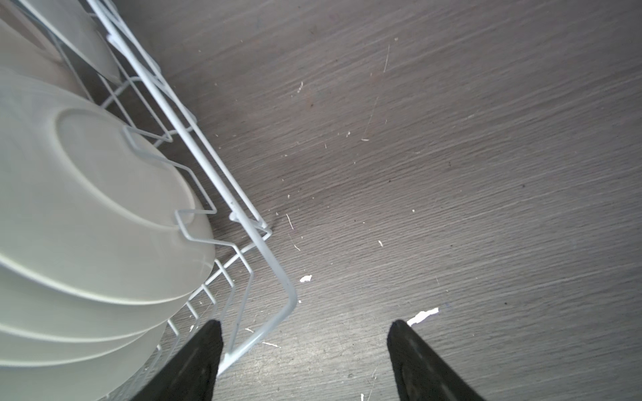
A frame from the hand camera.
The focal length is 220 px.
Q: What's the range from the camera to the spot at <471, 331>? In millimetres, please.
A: 199 mm.
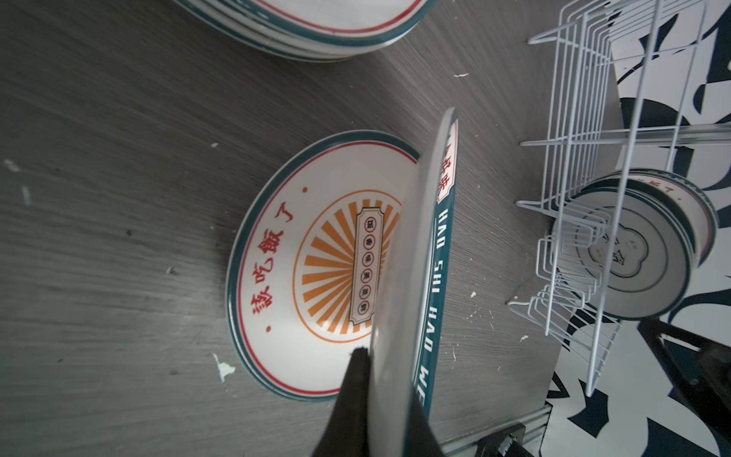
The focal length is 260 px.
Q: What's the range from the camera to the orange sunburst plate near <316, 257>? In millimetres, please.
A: 153 mm.
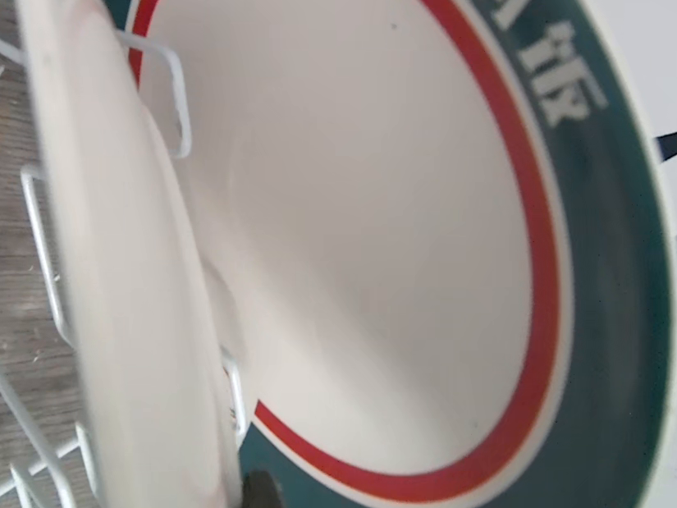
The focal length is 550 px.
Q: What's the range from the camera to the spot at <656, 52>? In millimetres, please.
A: 409 mm.
